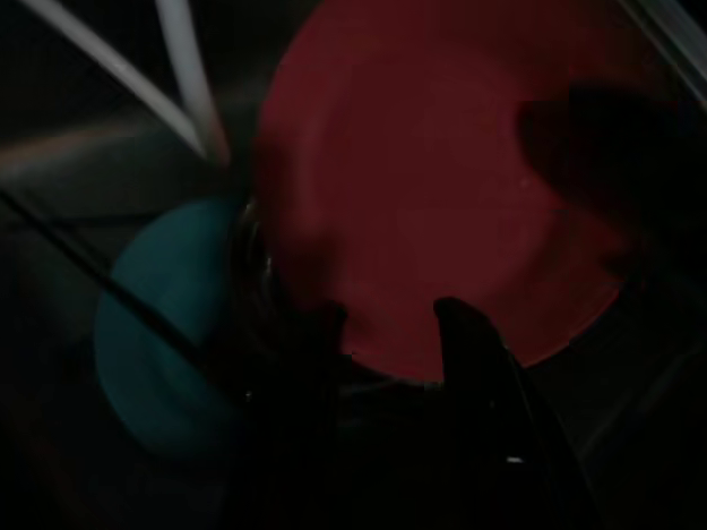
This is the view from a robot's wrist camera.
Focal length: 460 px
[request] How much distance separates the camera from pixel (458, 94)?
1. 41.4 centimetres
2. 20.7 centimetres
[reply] 2.
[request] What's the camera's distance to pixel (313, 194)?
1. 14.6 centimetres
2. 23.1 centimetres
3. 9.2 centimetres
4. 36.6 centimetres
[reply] 2.
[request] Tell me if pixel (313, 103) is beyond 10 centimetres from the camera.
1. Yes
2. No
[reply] 1.
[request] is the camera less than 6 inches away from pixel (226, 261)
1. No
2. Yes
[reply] 1.
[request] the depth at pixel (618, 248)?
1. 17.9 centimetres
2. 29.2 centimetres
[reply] 1.
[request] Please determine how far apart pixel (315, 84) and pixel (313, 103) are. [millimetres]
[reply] 9 millimetres
